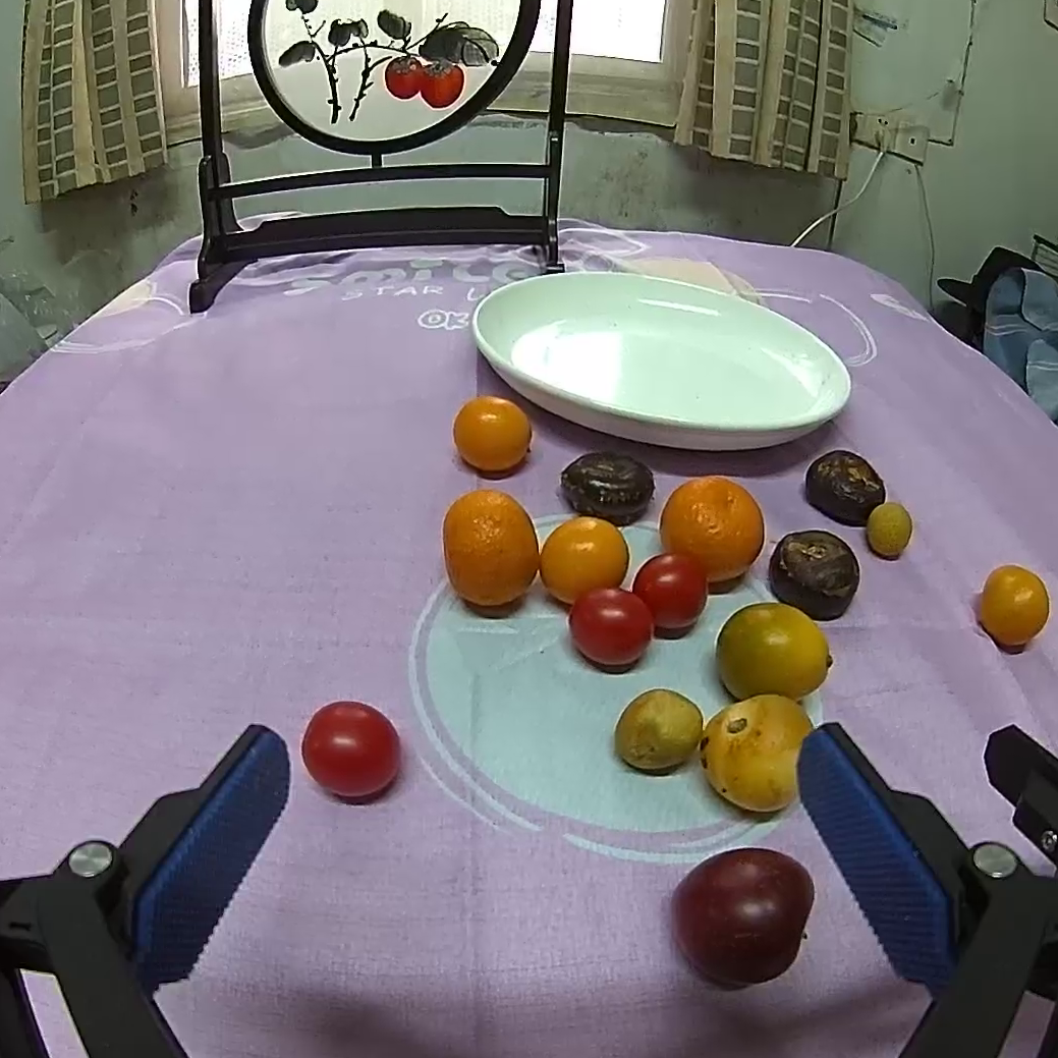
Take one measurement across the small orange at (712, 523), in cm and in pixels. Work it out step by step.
True span ~ 4.4 cm
Edge pixels: (671, 494), (757, 556)
Span in pixels = sqrt((757 - 671)**2 + (556 - 494)**2) = 106 px
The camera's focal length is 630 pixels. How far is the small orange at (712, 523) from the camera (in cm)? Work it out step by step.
Distance from the camera = focal length * true span / span in pixels = 630 * 4.4 / 106 = 26.2 cm
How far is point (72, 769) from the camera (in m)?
0.170
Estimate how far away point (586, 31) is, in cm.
90.7
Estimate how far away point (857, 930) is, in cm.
14.9
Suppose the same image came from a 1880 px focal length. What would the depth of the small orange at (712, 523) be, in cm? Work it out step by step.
Distance from the camera = focal length * true span / span in pixels = 1880 * 4.4 / 106 = 78.0 cm
